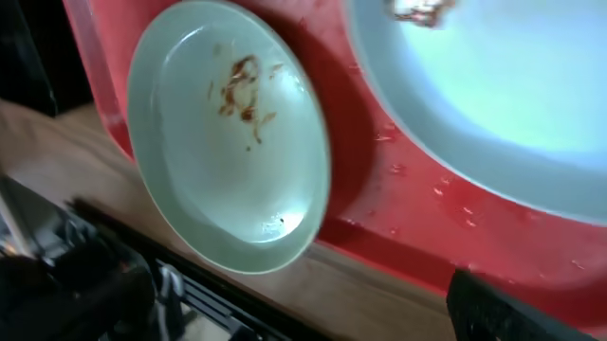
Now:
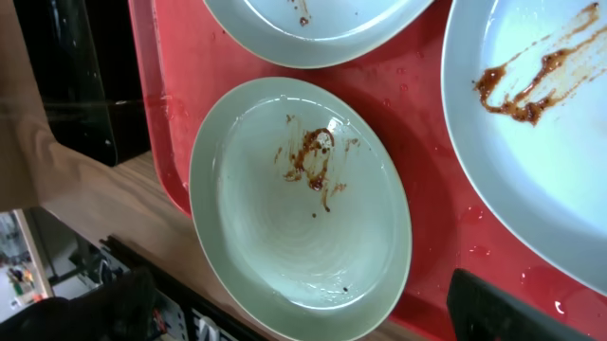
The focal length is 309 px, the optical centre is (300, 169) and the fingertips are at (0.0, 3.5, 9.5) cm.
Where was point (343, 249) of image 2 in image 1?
[276, 181]
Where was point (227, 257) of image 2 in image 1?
[175, 200]
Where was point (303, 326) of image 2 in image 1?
[249, 259]
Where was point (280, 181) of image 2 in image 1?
[215, 117]
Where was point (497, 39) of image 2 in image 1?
out of view
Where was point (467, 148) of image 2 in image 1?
[378, 65]
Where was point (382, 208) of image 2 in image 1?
[307, 135]
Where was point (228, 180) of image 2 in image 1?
[168, 121]
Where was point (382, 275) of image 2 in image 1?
[311, 202]
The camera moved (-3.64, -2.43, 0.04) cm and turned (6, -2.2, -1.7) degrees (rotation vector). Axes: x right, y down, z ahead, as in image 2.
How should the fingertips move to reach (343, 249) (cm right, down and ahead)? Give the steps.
Same point in image 1: (276, 181)
Lens distortion: small
With the camera's turn undone = (276, 181) rotated by (-6, 2.2, 1.7) degrees = (287, 213)
Shift in x = 287 − 343 = -56 px
Pixels from centre = 287 − 300 = -13 px
Depth = (focal length × move right − pixels from centre × move ahead) ÷ shift = (309 × (-3.64) − (-13) × 0.04) ÷ (-56) = (-1124.76 − (-0.52)) ÷ (-56) = -1124.24 ÷ (-56) = 20.1 cm
Right of the camera = (x − centre x) × depth ÷ focal length = (343 − 300) × 20.1 ÷ 309 = 2.8 cm
Down from the camera = (y − centre y) × depth ÷ focal length = (249 − 169) × 20.1 ÷ 309 = 5.2 cm
Offset = (right, down, depth) − fingertips = (2.8, 5.2, 20.1) − (0.0, 3.5, 9.5) = (2.8, 1.7, 10.6) cm
Would the fingertips close on that exact spot? no
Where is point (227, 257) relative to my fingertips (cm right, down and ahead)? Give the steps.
Same point in image 1: (175, 200)
Lens distortion: small
With the camera's turn undone = (175, 200) rotated by (-6, 2.2, 1.7) degrees = (185, 229)
Shift in x = 185 − 227 = -42 px
Pixels from centre = 185 − 300 = -115 px
Depth = (focal length × move right − pixels from centre × move ahead) ÷ shift = (309 × (-3.64) − (-115) × 0.04) ÷ (-42) = (-1124.76 − (-4.6)) ÷ (-42) = -1120.16 ÷ (-42) = 26.7 cm
Right of the camera = (x − centre x) × depth ÷ focal length = (227 − 300) × 26.7 ÷ 309 = -6.3 cm
Down from the camera = (y − centre y) × depth ÷ focal length = (257 − 169) × 26.7 ÷ 309 = 7.6 cm
Offset = (right, down, depth) − fingertips = (-6.3, 7.6, 26.7) − (0.0, 3.5, 9.5) = (-6.3, 4.1, 17.2) cm
Would the fingertips close on that exact spot? no
